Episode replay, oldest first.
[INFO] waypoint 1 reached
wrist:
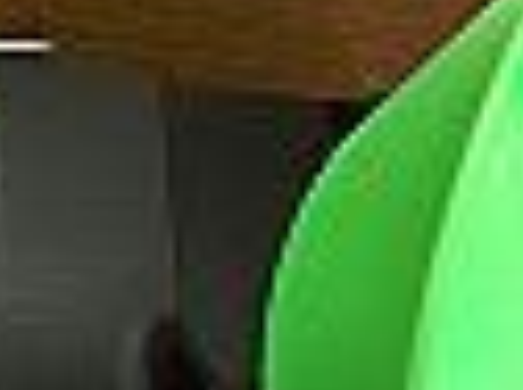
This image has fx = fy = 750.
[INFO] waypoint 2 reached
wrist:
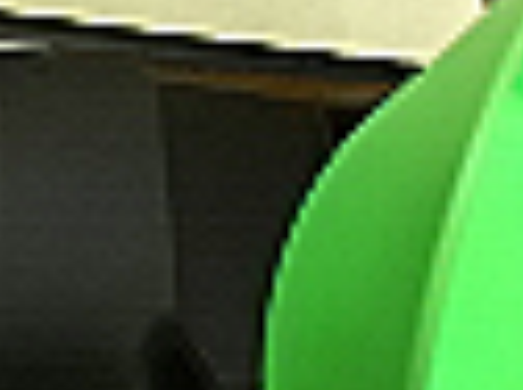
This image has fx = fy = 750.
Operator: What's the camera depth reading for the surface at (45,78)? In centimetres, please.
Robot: 50.3 centimeters
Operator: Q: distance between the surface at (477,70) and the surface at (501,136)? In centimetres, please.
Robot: 6.0 centimeters
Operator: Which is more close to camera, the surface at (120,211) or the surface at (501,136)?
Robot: the surface at (501,136)
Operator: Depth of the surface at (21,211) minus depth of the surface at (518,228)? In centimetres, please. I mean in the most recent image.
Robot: 27.9 centimeters
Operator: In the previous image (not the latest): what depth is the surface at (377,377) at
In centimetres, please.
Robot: 12.3 centimeters
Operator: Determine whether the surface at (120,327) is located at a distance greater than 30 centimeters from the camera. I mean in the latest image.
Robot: yes
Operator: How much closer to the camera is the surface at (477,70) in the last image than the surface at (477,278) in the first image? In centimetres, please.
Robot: 5.0 centimeters
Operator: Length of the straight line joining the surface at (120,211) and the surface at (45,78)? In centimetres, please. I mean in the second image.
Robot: 10.6 centimeters
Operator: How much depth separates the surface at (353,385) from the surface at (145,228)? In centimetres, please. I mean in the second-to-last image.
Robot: 38.3 centimeters
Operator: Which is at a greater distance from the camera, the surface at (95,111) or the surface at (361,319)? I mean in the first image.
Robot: the surface at (95,111)
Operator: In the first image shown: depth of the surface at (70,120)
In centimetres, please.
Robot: 51.0 centimeters
